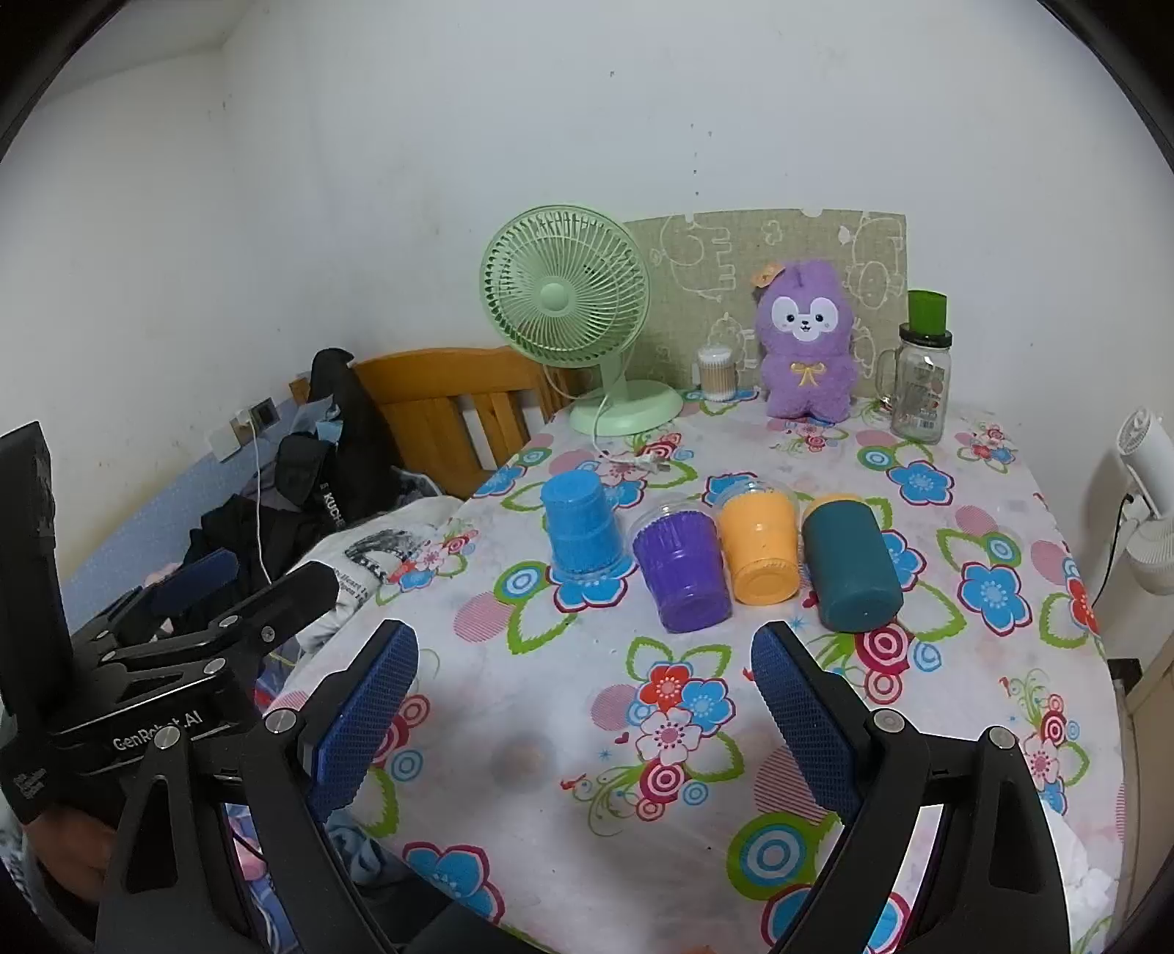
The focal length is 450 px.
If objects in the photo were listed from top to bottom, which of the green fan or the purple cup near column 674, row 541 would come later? The purple cup.
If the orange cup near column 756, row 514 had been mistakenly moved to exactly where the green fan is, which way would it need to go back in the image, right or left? Right.
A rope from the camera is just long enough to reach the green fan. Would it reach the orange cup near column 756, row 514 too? Yes.
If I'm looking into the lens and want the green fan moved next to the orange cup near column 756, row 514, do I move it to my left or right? Left.
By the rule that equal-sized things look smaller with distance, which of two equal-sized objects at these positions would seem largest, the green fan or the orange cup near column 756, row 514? The orange cup.
